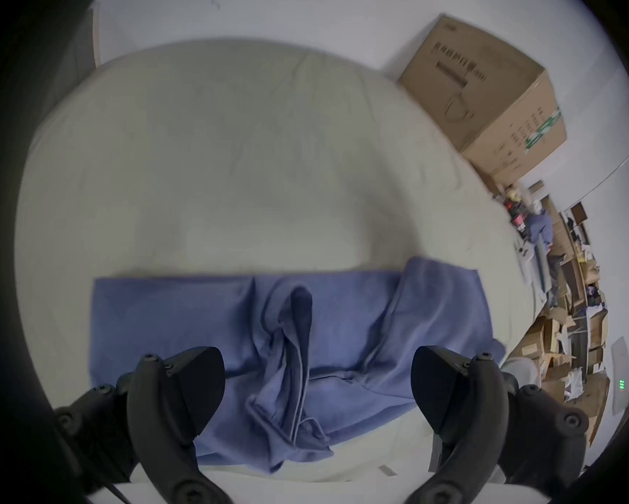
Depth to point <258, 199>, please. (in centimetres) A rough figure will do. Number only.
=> 21
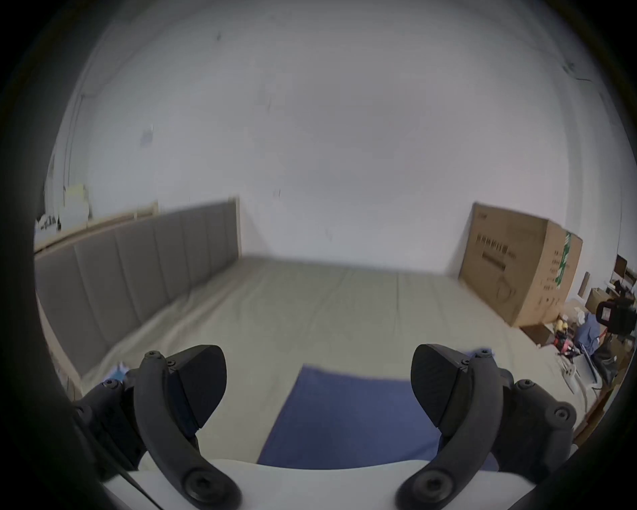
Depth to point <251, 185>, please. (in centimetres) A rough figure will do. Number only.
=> 110
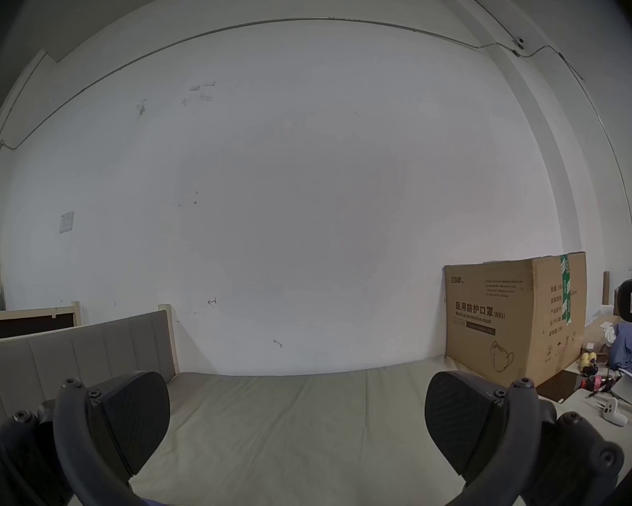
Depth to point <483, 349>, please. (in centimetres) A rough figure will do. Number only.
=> 80
